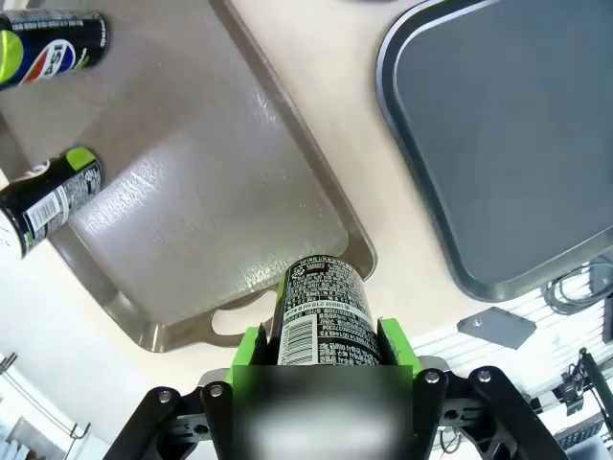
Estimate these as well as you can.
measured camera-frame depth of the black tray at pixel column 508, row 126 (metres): 0.223
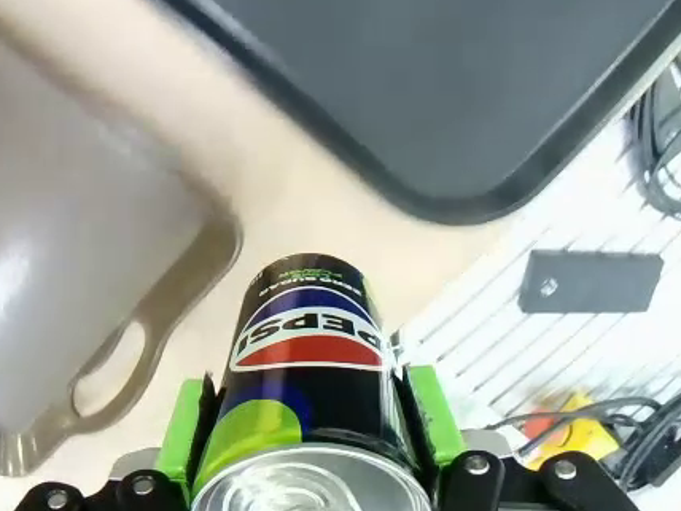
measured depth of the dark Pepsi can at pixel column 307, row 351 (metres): 0.136
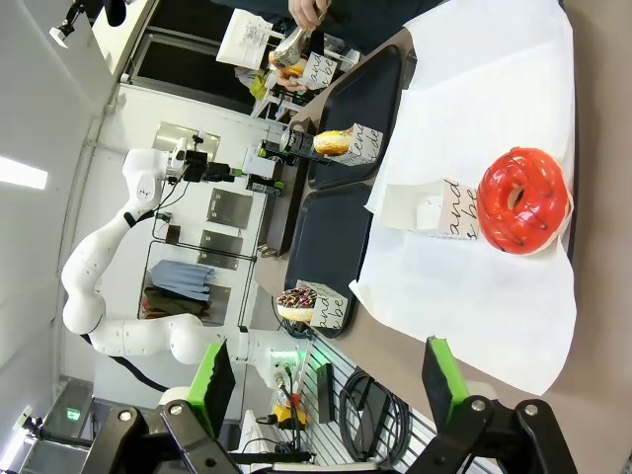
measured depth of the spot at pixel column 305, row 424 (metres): 0.914
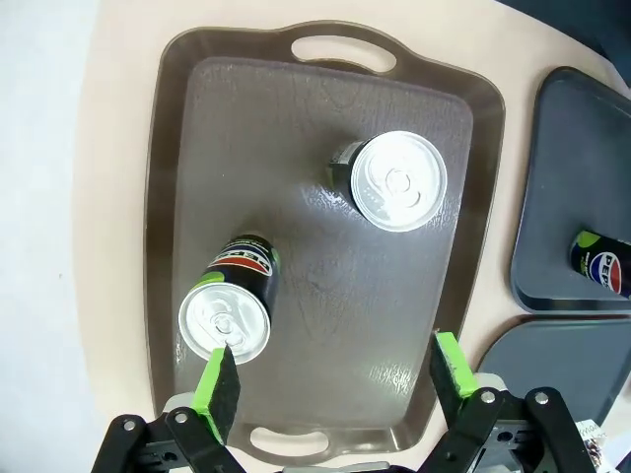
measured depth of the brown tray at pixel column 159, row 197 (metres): 0.271
